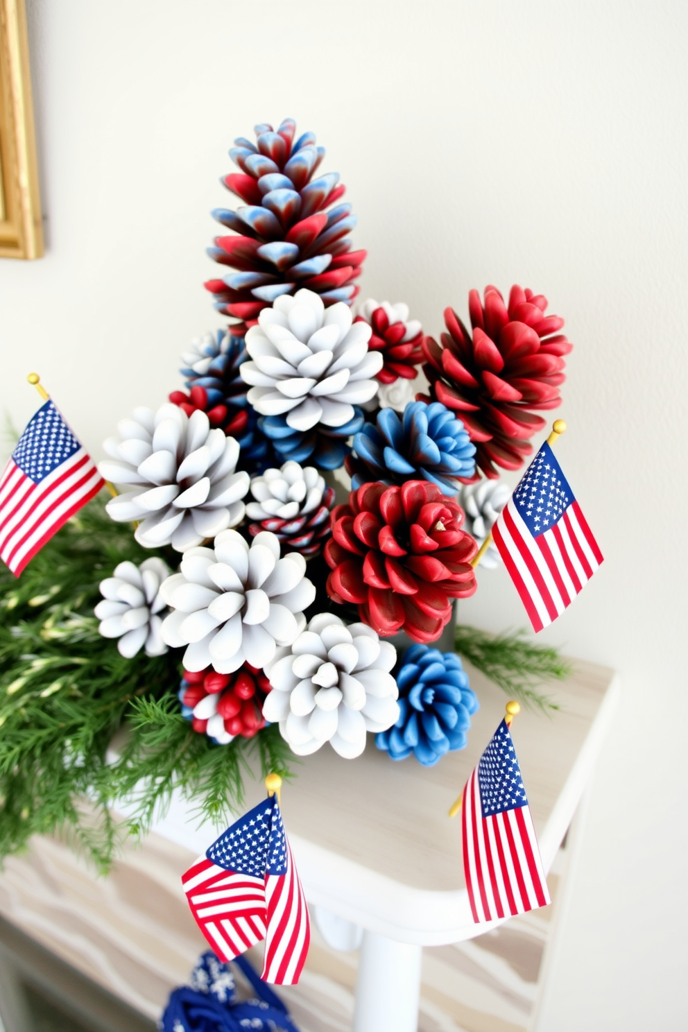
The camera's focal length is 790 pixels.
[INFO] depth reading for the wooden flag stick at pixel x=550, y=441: 34.5 centimetres
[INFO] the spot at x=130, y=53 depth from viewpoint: 52.3 centimetres
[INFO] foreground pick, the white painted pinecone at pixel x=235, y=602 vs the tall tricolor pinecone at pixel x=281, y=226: The white painted pinecone
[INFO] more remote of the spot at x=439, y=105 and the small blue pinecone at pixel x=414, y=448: The spot at x=439, y=105
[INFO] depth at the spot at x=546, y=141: 42.1 centimetres
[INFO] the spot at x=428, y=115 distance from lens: 44.6 centimetres
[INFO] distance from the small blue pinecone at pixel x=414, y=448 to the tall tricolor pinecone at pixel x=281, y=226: 11.8 centimetres
